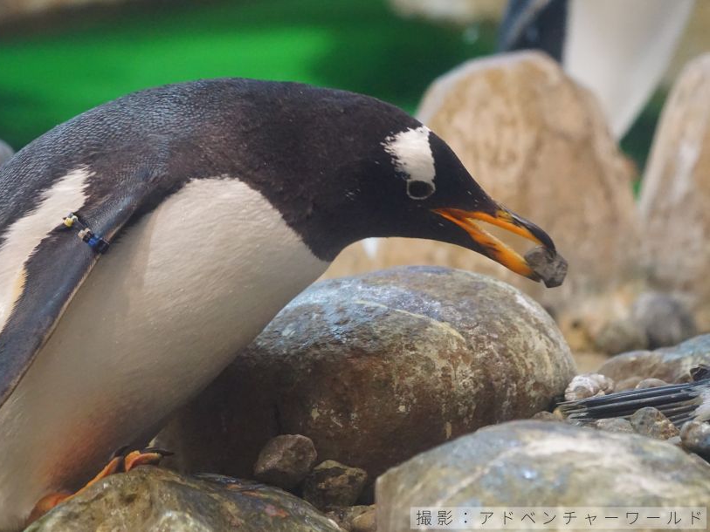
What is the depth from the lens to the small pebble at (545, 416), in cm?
465.9
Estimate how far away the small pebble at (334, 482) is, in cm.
463.5
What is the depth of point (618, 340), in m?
5.722
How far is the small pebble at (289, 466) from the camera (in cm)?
462.5
